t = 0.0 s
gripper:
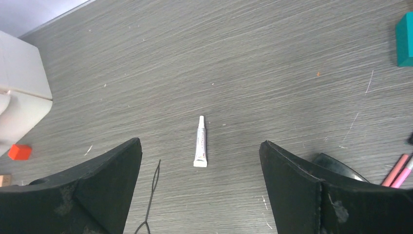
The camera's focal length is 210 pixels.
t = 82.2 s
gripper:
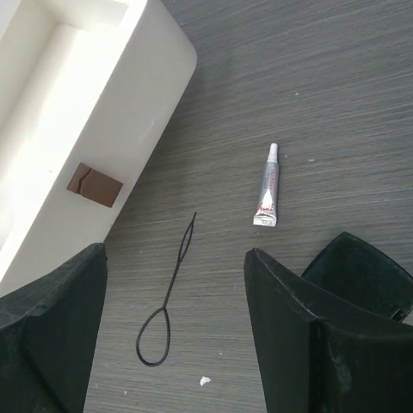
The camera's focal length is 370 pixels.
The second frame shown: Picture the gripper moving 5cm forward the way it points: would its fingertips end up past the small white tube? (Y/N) N.
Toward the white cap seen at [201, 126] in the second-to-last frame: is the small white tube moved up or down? up
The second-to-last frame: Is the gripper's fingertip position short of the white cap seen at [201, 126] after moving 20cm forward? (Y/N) N.
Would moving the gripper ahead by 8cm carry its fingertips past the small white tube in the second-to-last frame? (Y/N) Y.
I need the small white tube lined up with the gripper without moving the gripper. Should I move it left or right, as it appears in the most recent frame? left
